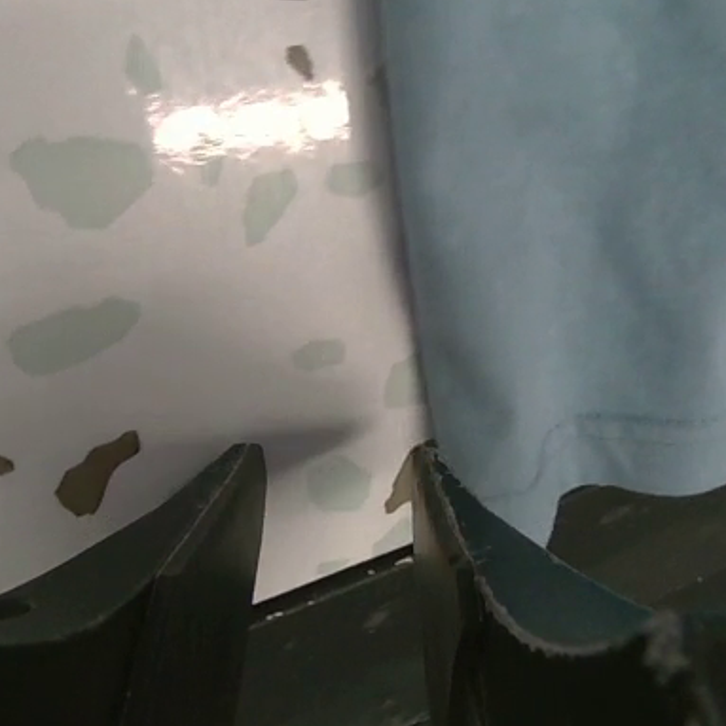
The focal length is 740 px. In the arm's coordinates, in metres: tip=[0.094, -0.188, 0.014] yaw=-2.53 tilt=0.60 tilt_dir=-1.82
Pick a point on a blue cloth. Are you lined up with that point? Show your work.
Blue cloth: at (677, 91)
Spot straight below the gripper: (315, 437)
Gap right in the picture ~ 0.087 m
Gap up in the picture ~ 0.065 m
Picture right, in the arm's axes = (cos(yaw), sin(yaw)) = (cos(-2.53), sin(-2.53)) = (-0.819, -0.574)
Picture up, in the arm's axes = (-sin(yaw), cos(yaw)) = (0.574, -0.819)
Move = gap right * picture right + gap up * picture up = 0.087 * (-0.819, -0.574) + 0.065 * (0.574, -0.819) = (-0.034, -0.103) m
Target = tip + move = (0.094, -0.188) + (-0.034, -0.103) = (0.060, -0.291) m
Distance to move = sqrt((-0.034)**2 + (-0.103)**2) = 0.108 m
Lined up (within 0.02 m)? 0.108 >= 0.02, so no
